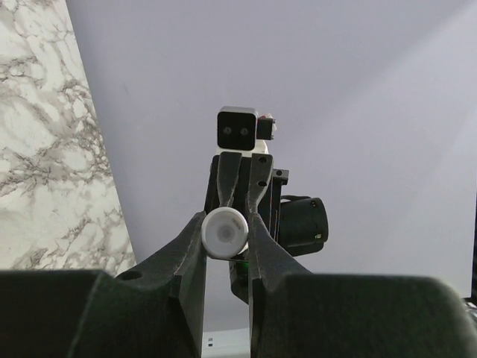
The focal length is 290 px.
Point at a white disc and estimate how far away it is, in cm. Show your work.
Position in the image: (224, 230)
Endpoints: (224, 207), (224, 259)
Apparent size = 259 − 207 = 52 px
Actual size ≈ 2.0 cm
Depth = focal length × actual size / apparent size = 290 × 2.0 / 52 = 11.2 cm
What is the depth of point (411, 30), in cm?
68.6
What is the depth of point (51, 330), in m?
0.030
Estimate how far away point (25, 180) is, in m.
0.441
